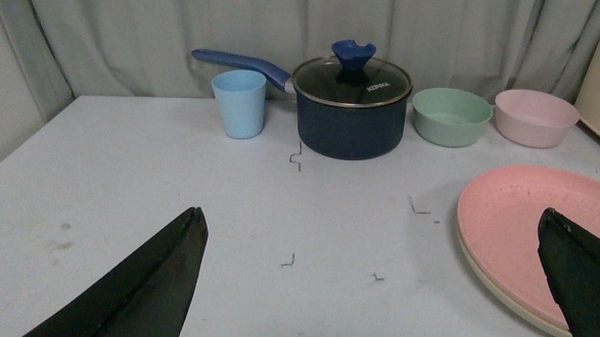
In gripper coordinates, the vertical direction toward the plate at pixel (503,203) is down.
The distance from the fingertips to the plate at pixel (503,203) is 421 mm.
